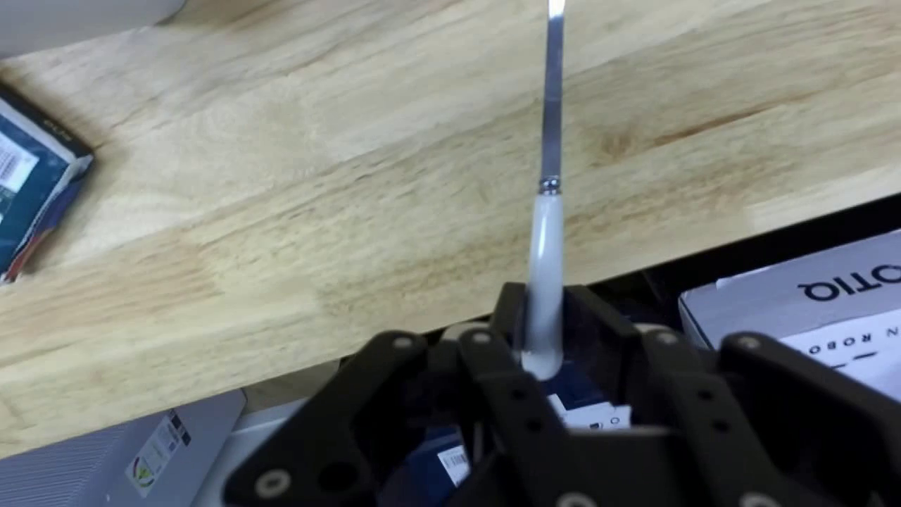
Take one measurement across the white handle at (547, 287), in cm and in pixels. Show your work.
True span ~ 1.1 cm
Edge pixels: (528, 287), (562, 287)
Apparent span = 562 - 528 = 34 px
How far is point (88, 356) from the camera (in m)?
0.351
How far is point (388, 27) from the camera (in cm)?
24.9
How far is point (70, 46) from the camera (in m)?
0.257
